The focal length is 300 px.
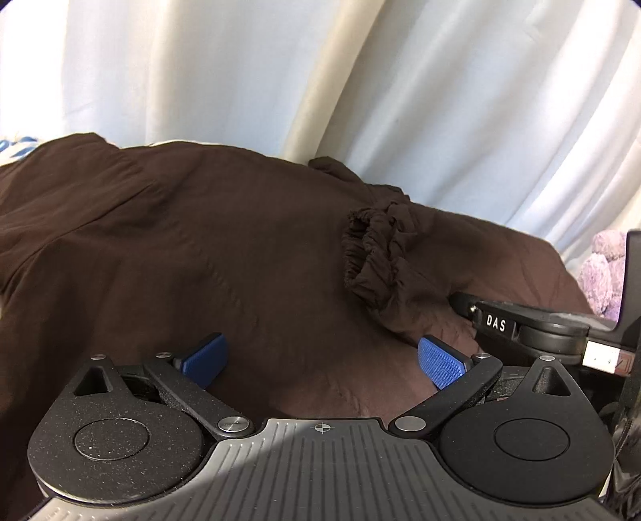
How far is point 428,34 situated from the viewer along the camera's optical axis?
0.971 ft

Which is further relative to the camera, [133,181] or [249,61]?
[249,61]

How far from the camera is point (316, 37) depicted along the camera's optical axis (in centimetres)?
30.4

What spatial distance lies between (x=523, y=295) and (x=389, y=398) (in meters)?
0.243

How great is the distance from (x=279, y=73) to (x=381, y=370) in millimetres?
381

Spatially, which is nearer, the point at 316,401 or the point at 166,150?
the point at 316,401

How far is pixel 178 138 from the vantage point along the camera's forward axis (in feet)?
1.302

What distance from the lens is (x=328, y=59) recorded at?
30.7cm

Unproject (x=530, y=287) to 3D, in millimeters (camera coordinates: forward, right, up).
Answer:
(306, 267, -26)

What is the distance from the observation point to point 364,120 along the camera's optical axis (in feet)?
1.339

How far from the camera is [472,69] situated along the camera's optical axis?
0.322 m

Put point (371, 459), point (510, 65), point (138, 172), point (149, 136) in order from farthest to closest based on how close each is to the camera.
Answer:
point (149, 136)
point (510, 65)
point (138, 172)
point (371, 459)

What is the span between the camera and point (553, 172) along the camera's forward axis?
16.45 inches

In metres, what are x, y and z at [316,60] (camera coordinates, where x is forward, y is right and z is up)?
(0.319, -0.002, 0.267)

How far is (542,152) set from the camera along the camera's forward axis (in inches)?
15.51

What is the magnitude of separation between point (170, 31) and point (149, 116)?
0.142 meters

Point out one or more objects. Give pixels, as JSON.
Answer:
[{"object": "brown garment", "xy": [200, 249]}]

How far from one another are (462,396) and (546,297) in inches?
13.27
